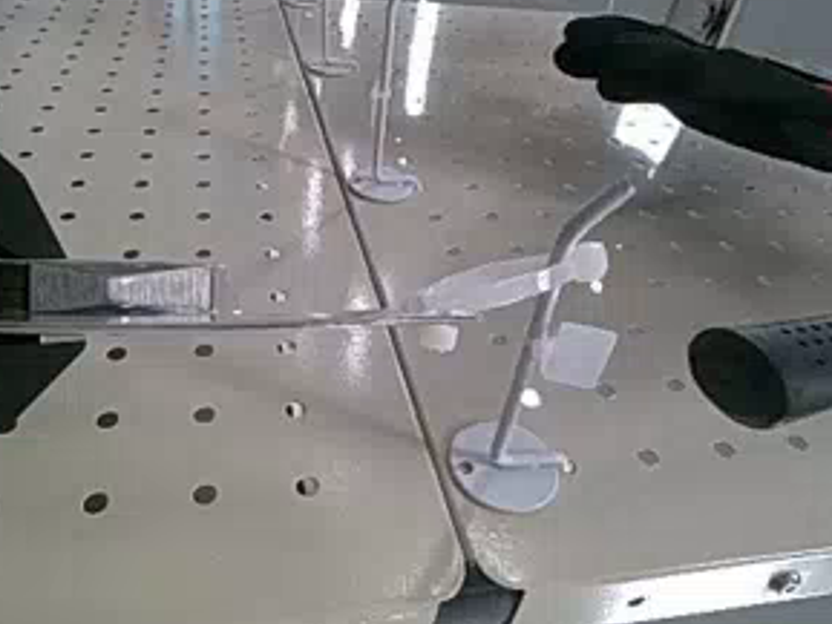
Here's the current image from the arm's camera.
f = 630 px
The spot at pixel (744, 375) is 0.070m above the table.
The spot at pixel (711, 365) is 0.067m above the table.
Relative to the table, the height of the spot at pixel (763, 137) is 0.052m.
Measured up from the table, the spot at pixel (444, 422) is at 0.000m.
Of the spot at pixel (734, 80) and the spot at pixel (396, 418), the spot at pixel (734, 80) is higher.
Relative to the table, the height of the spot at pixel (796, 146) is 0.053m.
